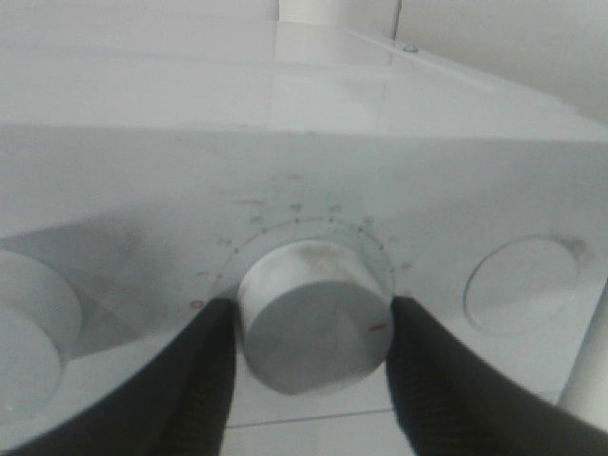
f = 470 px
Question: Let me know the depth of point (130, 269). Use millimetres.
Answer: about 111 mm

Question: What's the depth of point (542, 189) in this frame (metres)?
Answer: about 0.12 m

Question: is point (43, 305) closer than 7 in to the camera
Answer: yep

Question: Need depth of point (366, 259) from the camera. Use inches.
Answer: about 5 in

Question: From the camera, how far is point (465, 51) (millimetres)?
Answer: about 245 mm

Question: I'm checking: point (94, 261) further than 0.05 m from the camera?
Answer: yep

